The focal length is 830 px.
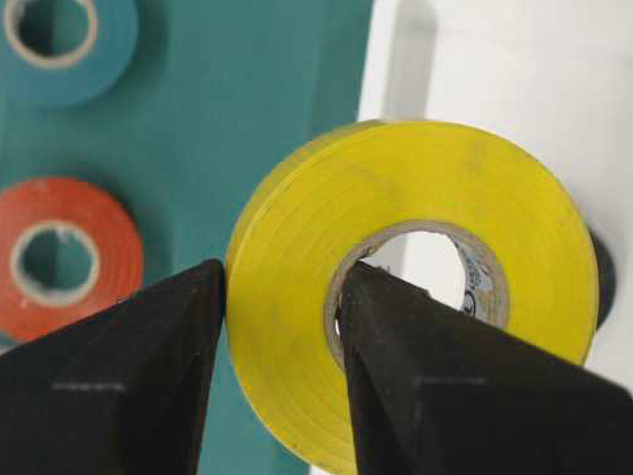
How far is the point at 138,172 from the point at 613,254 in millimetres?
234

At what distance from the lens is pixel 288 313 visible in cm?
14.2

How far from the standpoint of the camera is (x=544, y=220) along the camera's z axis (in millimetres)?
146

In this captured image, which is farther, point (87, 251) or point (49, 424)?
point (87, 251)

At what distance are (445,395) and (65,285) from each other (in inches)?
11.81

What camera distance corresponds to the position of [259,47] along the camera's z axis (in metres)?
0.368

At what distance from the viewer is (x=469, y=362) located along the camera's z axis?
9.6 centimetres

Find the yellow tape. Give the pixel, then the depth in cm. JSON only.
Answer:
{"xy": [445, 173], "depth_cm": 14.2}

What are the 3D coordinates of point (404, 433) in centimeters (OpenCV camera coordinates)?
(1.1, 2.4, 10.0)

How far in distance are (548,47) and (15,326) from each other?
27.3 cm

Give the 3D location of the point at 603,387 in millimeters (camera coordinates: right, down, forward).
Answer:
(30, 16, 87)

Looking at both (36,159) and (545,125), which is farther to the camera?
(545,125)

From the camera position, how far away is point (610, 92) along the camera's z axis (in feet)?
1.328

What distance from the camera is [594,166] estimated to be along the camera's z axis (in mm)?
408

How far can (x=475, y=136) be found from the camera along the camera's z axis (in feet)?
0.464

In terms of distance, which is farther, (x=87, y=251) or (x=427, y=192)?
(x=87, y=251)

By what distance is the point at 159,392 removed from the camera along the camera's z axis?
0.108 m

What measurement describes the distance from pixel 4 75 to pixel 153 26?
6.7cm
